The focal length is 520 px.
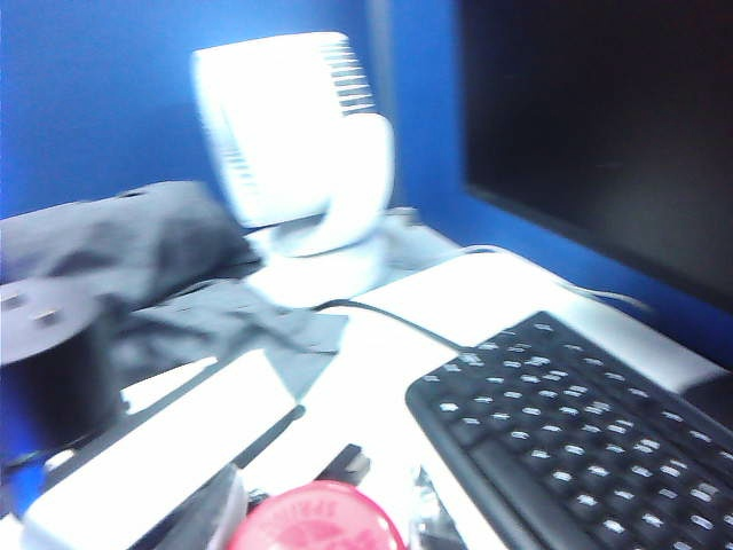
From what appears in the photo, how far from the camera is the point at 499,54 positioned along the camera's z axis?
1.085 ft

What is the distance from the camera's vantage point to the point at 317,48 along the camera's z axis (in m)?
0.494

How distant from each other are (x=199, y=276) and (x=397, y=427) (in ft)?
0.882

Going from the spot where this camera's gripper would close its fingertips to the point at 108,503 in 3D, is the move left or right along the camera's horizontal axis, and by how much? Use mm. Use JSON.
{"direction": "left", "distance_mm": 53}

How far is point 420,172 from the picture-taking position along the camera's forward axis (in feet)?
2.339

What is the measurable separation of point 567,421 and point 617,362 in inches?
2.52

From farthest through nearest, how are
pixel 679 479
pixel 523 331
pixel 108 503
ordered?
pixel 523 331 > pixel 679 479 > pixel 108 503

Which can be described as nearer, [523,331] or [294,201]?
[523,331]

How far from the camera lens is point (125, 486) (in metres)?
0.124

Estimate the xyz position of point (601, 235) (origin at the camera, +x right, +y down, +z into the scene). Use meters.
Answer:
(0.139, -0.023, 0.319)

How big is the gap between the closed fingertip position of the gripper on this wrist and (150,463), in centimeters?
5.7

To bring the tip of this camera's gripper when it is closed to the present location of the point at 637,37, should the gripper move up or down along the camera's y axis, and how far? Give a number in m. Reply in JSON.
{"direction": "up", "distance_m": 0.150}

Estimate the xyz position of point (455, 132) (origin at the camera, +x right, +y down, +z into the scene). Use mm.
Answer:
(96, -166, 613)

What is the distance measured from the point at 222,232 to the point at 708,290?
424 mm

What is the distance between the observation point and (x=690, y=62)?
234mm

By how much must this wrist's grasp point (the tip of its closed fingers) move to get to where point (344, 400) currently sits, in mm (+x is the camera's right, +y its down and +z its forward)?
(-14, 61, 307)

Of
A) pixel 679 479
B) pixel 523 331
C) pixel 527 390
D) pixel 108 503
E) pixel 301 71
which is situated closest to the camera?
pixel 108 503

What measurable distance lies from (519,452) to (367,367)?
14.9 cm

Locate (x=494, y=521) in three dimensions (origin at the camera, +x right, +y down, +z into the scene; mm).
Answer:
(70, 143, 301)

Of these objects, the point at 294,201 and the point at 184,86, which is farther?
the point at 184,86

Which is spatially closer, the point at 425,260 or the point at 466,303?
the point at 466,303

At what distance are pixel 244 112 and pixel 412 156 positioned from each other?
0.986 ft

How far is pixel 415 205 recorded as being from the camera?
0.757 meters

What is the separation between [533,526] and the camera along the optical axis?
287 millimetres

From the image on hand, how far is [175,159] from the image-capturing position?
2.041ft

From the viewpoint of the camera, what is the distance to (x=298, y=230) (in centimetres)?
58.6
